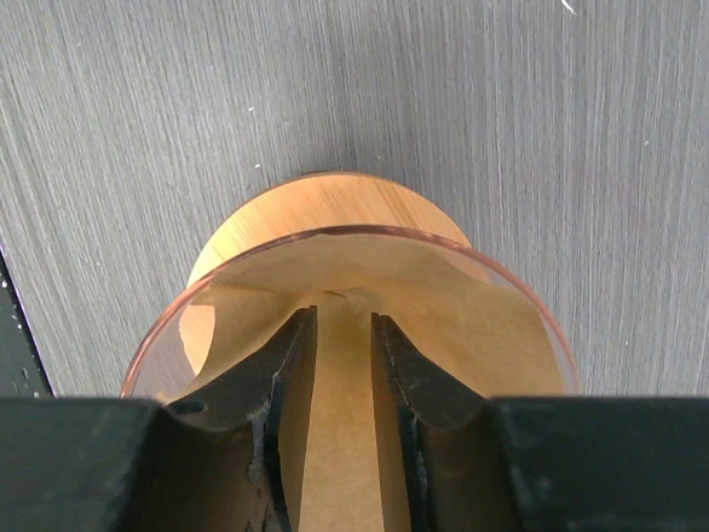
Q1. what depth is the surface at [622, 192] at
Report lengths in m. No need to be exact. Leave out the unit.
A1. 0.33

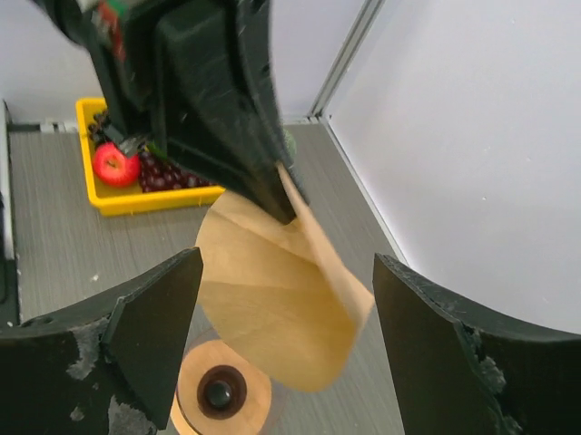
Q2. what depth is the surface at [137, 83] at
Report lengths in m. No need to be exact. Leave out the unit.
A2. 0.13

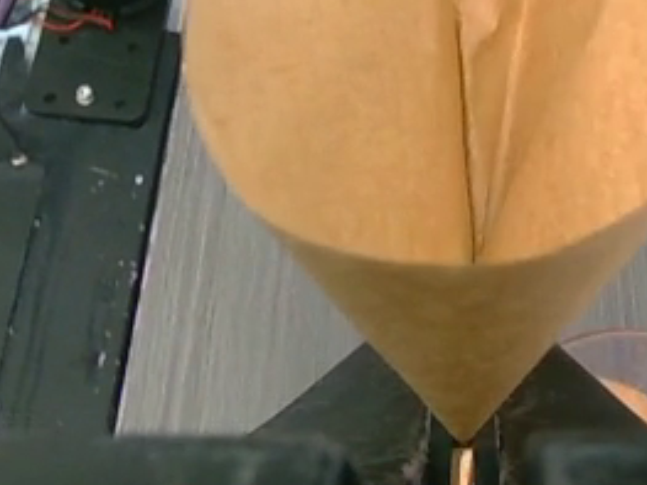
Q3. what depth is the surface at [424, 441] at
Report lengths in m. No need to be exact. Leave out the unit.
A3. 0.08

